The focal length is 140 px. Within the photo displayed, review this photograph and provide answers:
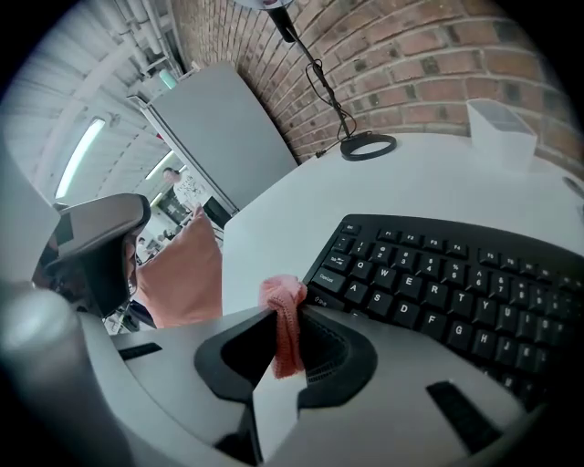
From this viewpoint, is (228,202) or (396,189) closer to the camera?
(396,189)

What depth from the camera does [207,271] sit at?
0.45 meters

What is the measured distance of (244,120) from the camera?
0.60 metres

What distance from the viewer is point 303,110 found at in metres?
0.51

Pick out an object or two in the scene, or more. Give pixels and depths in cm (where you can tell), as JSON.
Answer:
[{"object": "pink cloth", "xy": [285, 314], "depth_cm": 9.4}, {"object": "black keyboard", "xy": [446, 283]}]

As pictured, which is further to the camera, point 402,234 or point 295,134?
point 295,134

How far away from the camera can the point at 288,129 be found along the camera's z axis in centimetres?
70.4

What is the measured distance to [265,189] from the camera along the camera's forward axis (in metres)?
0.81

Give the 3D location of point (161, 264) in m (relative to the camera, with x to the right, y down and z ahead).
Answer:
(-0.410, 0.090, 0.349)

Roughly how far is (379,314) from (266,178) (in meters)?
0.84

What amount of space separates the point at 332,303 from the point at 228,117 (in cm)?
90.1

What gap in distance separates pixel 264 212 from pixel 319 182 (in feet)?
0.50

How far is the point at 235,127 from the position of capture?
600 millimetres

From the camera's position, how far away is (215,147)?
605 mm

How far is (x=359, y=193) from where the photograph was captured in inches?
7.79

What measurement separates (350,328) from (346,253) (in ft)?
0.22

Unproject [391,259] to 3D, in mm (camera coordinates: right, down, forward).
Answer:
(78, 17, 90)

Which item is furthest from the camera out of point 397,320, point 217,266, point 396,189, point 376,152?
point 217,266
